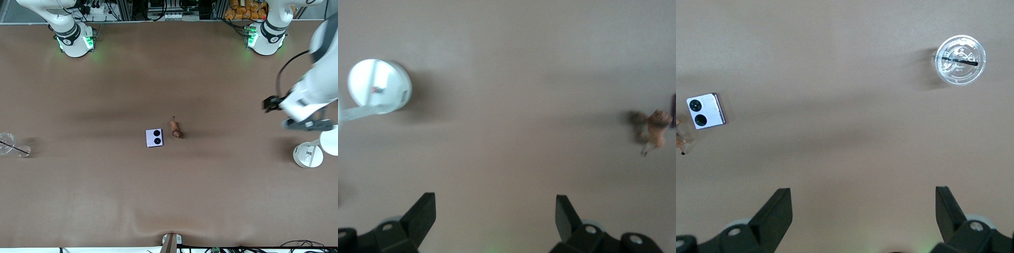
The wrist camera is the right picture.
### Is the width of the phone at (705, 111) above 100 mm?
No

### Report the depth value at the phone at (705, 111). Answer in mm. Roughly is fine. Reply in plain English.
It's about 627 mm away.

